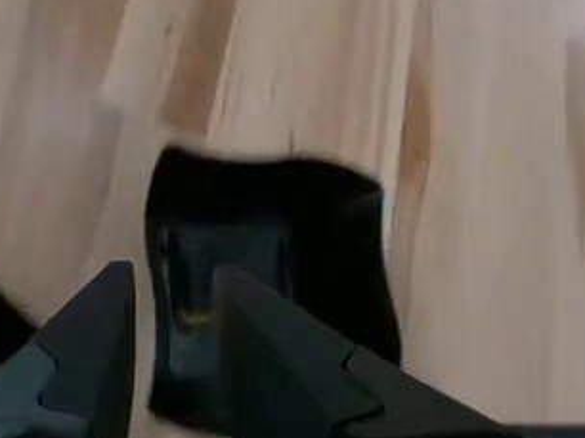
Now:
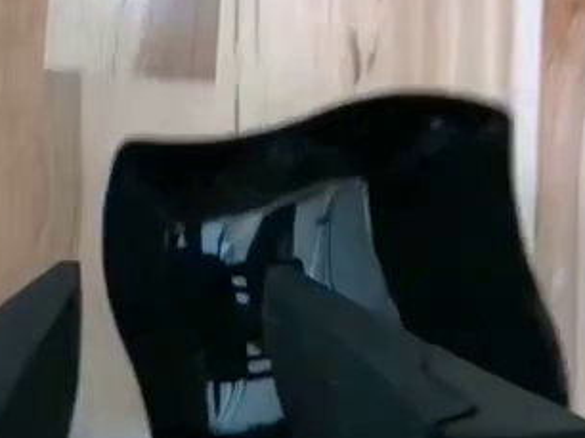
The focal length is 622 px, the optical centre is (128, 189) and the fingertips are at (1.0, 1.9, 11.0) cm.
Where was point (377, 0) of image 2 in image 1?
[307, 121]
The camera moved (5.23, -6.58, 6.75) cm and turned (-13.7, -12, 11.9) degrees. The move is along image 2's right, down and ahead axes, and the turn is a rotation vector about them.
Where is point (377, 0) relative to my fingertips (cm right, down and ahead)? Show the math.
Same point in image 1: (307, 121)
Lens distortion: small
Without the rotation = (307, 121) rotated by (13.7, 12, -11.9) degrees = (439, -107)
Disparity in y = -107 - 0 = -107 px
Pixels from centre = -107 - 189 = -296 px
Depth = (focal length * move down - pixels from centre * move ahead) / disparity = (622 * (-6.58) - (-296) * 6.75) / (-107) = (-4092.76 - (-1998)) / (-107) = -2094.76 / (-107) = 19.6 cm
Right of the camera = (x - centre x) * depth / focal length = (377 - 128) * 19.6 / 622 = 7.8 cm
Down from the camera = (y - centre y) * depth / focal length = (0 - 189) * 19.6 / 622 = -6.0 cm
From the fingertips = (right, down, depth) - fingertips = (7.8, -6.0, 19.6) - (1.0, 1.9, 11.0) = (6.8, -7.9, 8.6) cm
Between the fingers? no
